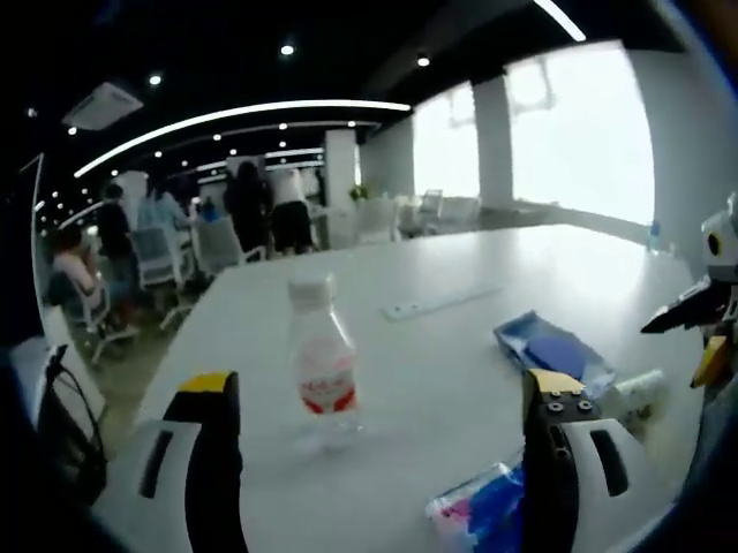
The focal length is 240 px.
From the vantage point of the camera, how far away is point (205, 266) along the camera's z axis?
7.829 feet

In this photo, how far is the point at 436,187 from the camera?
3899 millimetres

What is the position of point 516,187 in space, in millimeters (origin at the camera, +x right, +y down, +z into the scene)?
(1610, -982, 2432)

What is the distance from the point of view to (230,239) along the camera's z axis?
203.8 cm

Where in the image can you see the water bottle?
[321,375]

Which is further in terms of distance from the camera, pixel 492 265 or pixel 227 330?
pixel 492 265

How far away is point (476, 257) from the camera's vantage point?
0.80m

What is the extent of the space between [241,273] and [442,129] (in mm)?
3829

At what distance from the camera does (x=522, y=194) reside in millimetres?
2366

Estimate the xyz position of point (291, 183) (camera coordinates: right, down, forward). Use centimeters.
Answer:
(-89.8, -89.3, 228.8)

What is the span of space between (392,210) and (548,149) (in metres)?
1.84

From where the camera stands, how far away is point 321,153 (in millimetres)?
5334

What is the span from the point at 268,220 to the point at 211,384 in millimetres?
2561

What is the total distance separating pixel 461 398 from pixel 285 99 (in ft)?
14.41

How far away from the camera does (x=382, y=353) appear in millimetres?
350

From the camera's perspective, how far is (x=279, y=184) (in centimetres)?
225.5

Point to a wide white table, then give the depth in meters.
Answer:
(461, 346), 0.351 meters

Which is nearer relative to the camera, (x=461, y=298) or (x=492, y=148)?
(x=461, y=298)

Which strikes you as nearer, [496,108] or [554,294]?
[554,294]
